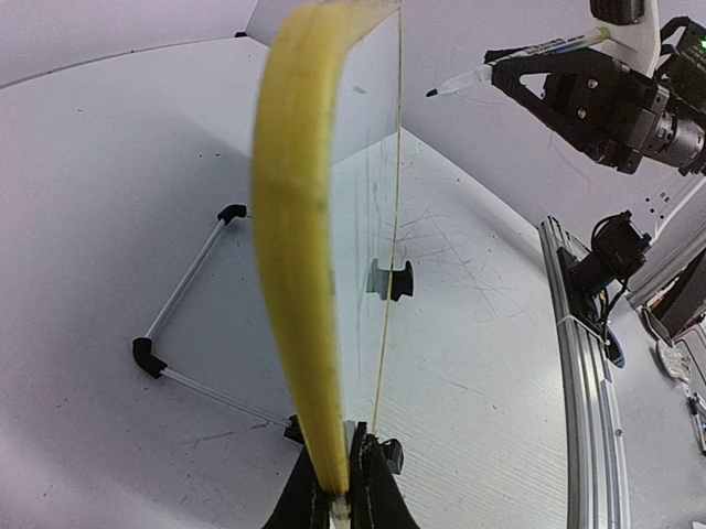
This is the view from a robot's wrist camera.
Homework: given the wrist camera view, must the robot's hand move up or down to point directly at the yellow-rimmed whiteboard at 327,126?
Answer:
up
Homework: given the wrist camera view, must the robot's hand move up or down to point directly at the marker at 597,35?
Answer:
up
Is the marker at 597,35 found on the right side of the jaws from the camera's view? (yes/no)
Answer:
yes
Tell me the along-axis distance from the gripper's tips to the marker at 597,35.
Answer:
15.7 cm
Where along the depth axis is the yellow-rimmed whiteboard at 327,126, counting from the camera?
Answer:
3.3 cm
